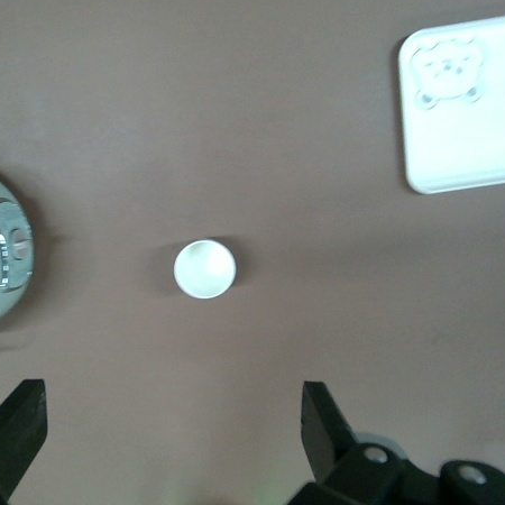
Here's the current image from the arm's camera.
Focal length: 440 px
**what's the forward distance to the cup from the fingertips along the approach axis
In cm, please.**
39.4 cm.

**Side offset from my fingertips to the cup, in cm?**
Right by 1.6 cm.

